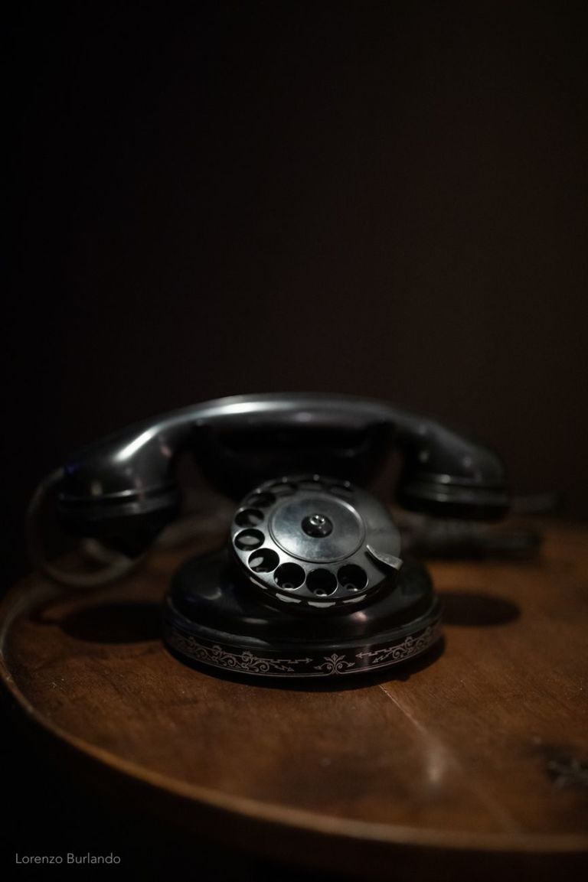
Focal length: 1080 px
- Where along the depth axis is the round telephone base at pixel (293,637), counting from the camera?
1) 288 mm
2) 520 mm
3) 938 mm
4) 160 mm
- 2
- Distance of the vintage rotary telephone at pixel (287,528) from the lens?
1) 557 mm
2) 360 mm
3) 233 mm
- 1
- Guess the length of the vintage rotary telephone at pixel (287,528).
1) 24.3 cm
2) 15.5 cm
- 1
